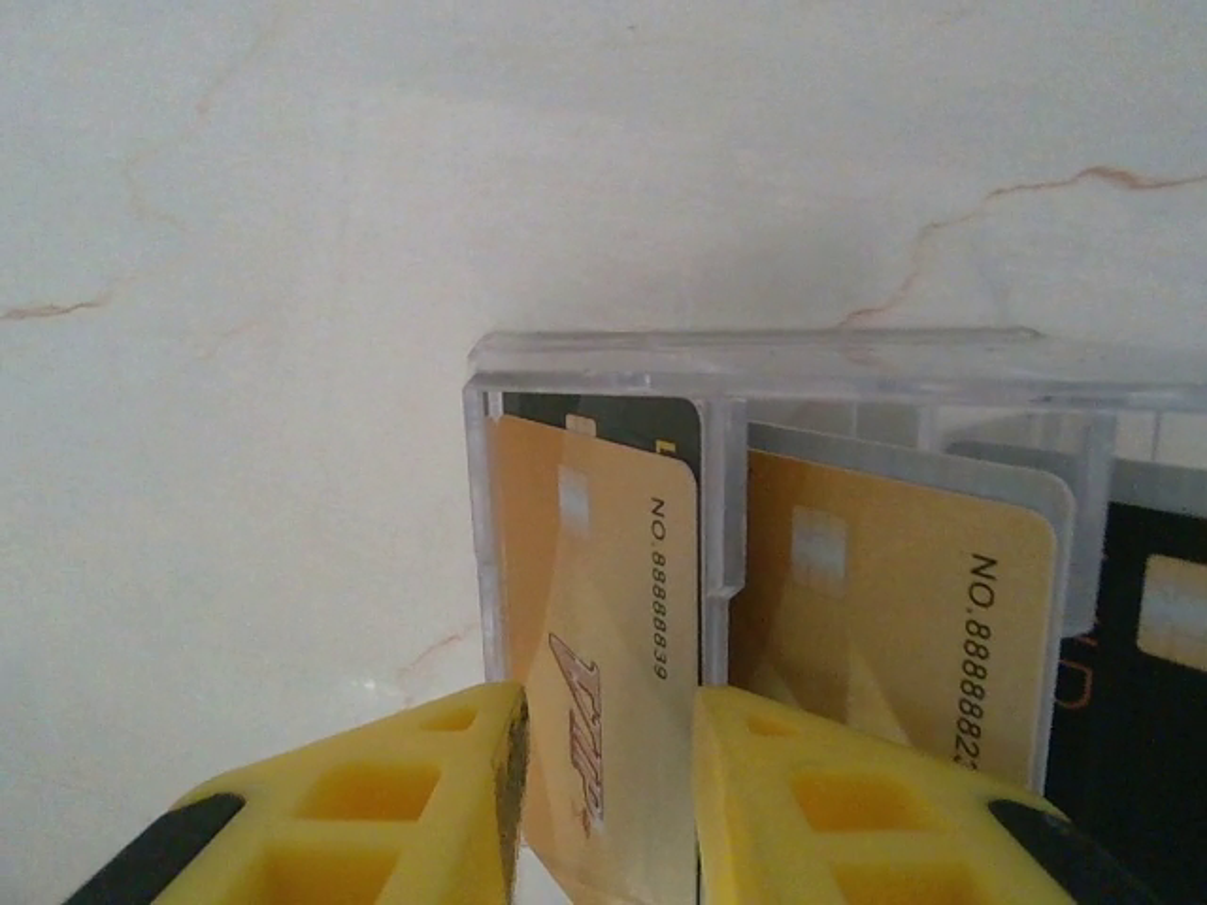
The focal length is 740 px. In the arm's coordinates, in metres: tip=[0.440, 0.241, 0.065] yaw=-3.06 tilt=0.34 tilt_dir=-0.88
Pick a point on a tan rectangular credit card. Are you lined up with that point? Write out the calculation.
Tan rectangular credit card: at (596, 519)
Going straight down, the gripper lands at: (619, 695)
Error right in the image ~ -0.004 m
Error up in the image ~ 0.023 m
Image right, in the arm's axes = (cos(yaw), sin(yaw)) = (cos(-3.06), sin(-3.06)) = (-0.997, -0.082)
Image up, in the arm's axes = (-sin(yaw), cos(yaw)) = (0.082, -0.997)
Move = error right * image right + error up * image up = -0.004 * (-0.997, -0.082) + 0.023 * (0.082, -0.997) = (0.006, -0.023) m
New position = tip + move = (0.440, 0.241) + (0.006, -0.023) = (0.446, 0.218) m
Length of the move = sqrt(0.006**2 + (-0.023)**2) = 0.024 m
Lined up (within 0.02 m)? 0.024 >= 0.02, so no
